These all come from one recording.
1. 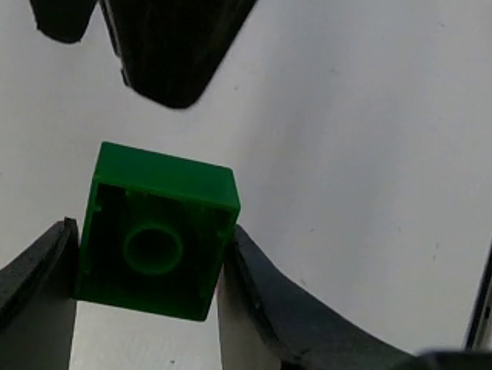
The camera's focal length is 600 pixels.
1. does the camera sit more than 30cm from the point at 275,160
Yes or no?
Yes
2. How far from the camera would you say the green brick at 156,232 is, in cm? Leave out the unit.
13.2
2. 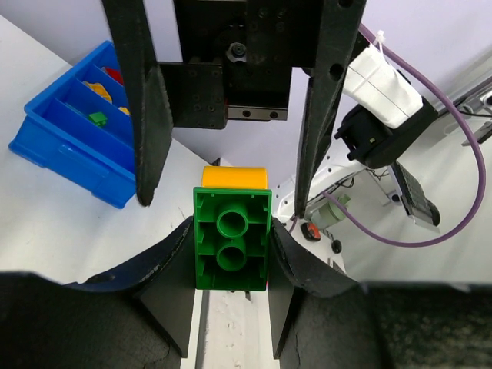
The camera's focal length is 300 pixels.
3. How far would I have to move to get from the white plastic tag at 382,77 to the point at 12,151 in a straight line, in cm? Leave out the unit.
51.8
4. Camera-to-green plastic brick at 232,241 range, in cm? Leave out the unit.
12.5
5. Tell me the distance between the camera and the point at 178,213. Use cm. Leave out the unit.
62.4
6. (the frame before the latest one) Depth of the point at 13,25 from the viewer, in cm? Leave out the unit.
39.6
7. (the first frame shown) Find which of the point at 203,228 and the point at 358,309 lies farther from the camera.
point at 358,309
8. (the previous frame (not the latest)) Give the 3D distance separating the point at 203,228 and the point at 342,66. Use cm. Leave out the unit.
31.6
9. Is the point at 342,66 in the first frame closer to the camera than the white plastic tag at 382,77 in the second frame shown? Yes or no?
No
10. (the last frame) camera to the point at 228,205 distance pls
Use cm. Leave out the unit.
12.3
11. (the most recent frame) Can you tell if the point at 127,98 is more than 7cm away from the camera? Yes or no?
Yes
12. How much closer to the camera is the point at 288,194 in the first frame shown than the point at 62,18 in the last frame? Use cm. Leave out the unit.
22.5
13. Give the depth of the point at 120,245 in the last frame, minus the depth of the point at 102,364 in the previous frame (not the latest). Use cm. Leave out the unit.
11.0
